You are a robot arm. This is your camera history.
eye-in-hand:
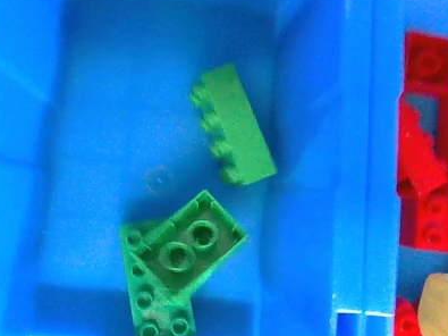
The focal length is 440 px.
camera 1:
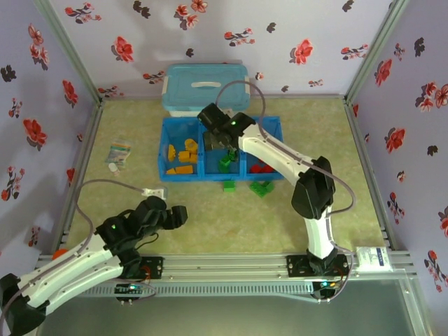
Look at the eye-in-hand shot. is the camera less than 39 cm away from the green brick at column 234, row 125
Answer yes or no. Yes
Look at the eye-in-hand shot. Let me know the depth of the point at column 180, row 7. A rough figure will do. Roughly 26 cm
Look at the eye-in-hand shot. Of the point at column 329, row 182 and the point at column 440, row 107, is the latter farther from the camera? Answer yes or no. Yes
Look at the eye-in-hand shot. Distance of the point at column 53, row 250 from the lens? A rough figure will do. Roughly 25 cm
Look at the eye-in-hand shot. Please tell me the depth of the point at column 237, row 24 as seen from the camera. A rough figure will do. Roughly 27 cm
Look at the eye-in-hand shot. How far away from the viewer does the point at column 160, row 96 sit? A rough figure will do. Roughly 26 cm
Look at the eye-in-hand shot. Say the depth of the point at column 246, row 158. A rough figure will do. Roughly 23 cm
